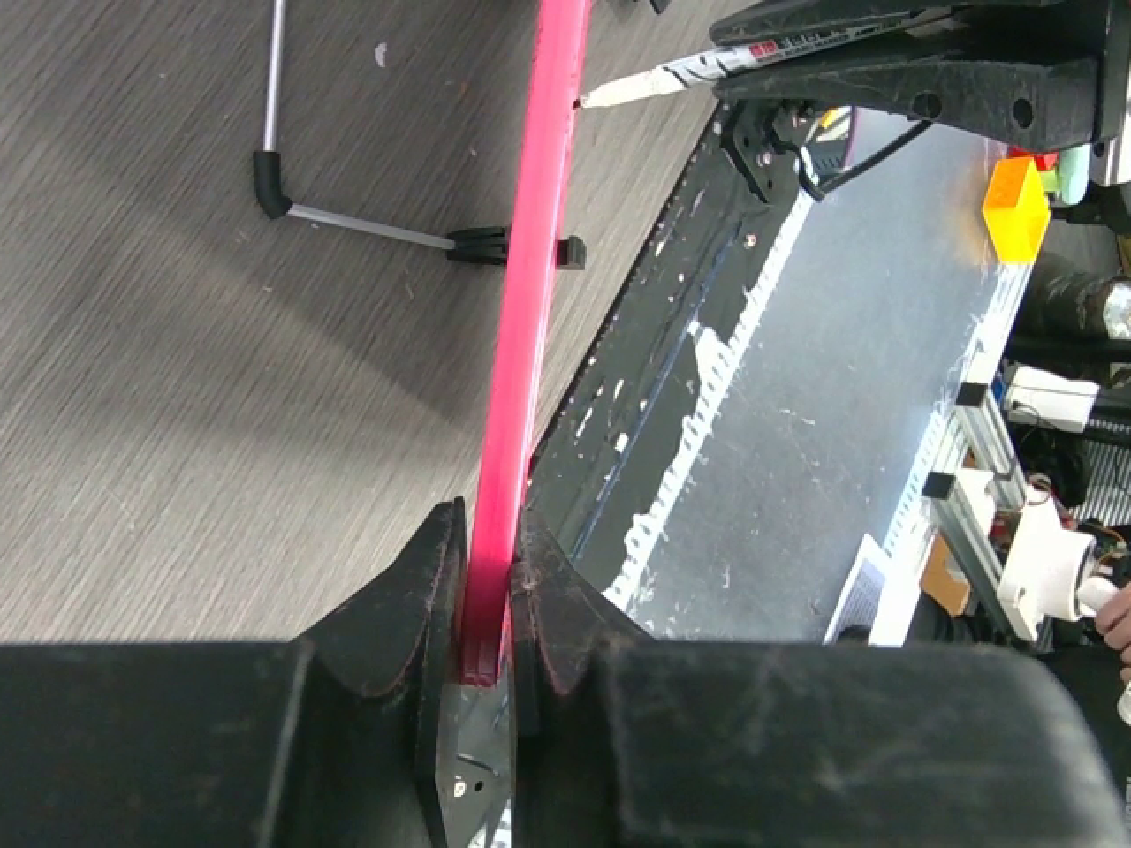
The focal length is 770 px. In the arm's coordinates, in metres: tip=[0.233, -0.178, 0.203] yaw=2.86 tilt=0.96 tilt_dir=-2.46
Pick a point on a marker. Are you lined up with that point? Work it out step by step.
Marker: pixel (698, 69)
Going straight down, the gripper lands at: (176, 426)
Error right in the image ≈ 0.141 m
Error up in the image ≈ 0.126 m
Image right, in the arm's axes = (cos(yaw), sin(yaw)) = (cos(2.86), sin(2.86)) = (-0.961, 0.278)
Image up, in the arm's axes = (-sin(yaw), cos(yaw)) = (-0.278, -0.961)
Move = error right × image right + error up × image up = 0.141 × (-0.961, 0.278) + 0.126 × (-0.278, -0.961) = (-0.171, -0.082) m
Target = tip + move = (0.233, -0.178) + (-0.171, -0.082) = (0.062, -0.260) m
Length of the move = √((-0.171)² + (-0.082)²) = 0.190 m
Lined up (within 0.02 m)? 0.190 ≥ 0.02, so no
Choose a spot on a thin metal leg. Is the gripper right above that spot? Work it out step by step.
Thin metal leg: pixel (271, 101)
Going straight down, the gripper lands at: (176, 426)
Error right in the image ≈ 0.041 m
Error up in the image ≈ 0.127 m
Image right, in the arm's axes = (cos(yaw), sin(yaw)) = (cos(2.86), sin(2.86)) = (-0.961, 0.278)
Image up, in the arm's axes = (-sin(yaw), cos(yaw)) = (-0.278, -0.961)
Move = error right × image right + error up × image up = 0.041 × (-0.961, 0.278) + 0.127 × (-0.278, -0.961) = (-0.075, -0.111) m
Target = tip + move = (0.233, -0.178) + (-0.075, -0.111) = (0.158, -0.289) m
Length of the move = √((-0.075)² + (-0.111)²) = 0.134 m
Lined up (within 0.02 m)? 0.134 ≥ 0.02, so no
